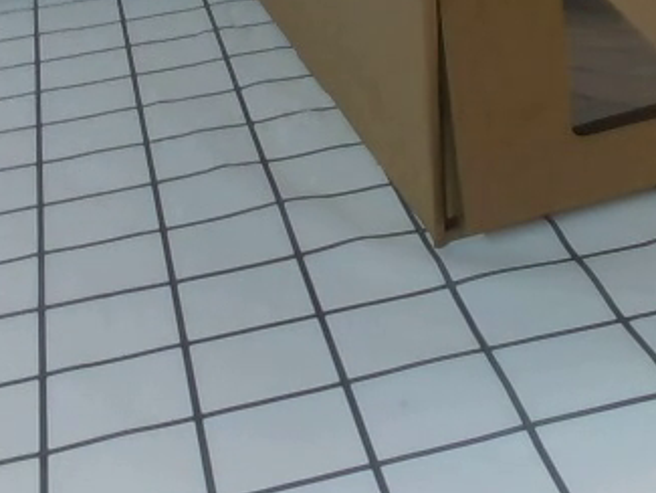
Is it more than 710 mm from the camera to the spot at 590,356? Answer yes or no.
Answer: no
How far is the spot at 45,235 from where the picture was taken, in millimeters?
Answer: 494 mm
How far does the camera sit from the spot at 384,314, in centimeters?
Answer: 42.6 cm
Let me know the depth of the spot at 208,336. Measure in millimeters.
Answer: 426 mm
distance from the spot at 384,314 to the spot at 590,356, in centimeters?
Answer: 7.3 cm
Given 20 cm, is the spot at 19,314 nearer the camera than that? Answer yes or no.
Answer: no
